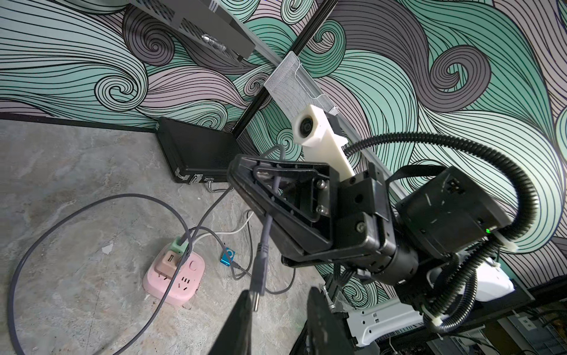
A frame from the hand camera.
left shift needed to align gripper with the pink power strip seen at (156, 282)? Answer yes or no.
Yes.
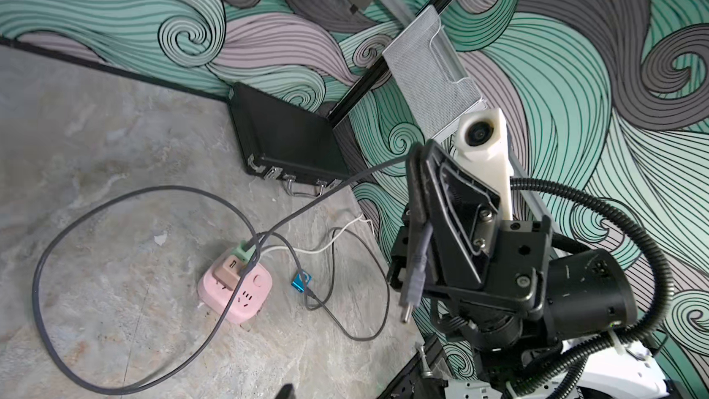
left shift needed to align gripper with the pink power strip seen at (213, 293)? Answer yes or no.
Yes.
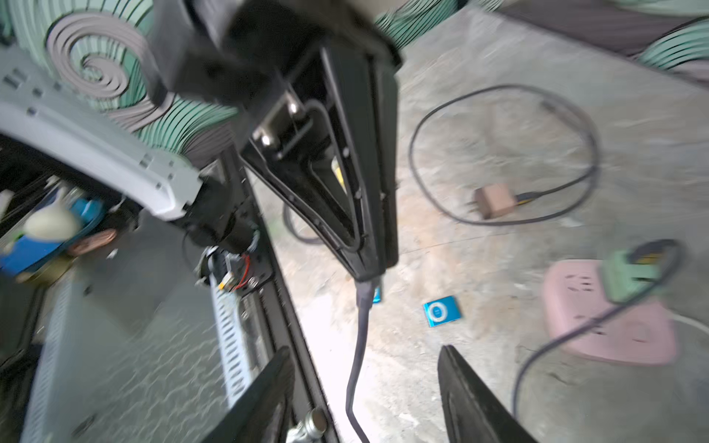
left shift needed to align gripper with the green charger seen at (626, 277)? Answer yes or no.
No.
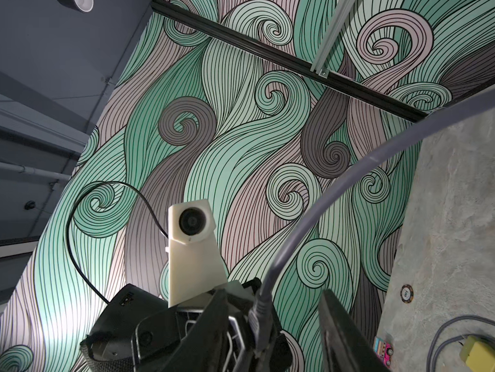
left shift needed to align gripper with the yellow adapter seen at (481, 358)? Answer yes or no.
No.
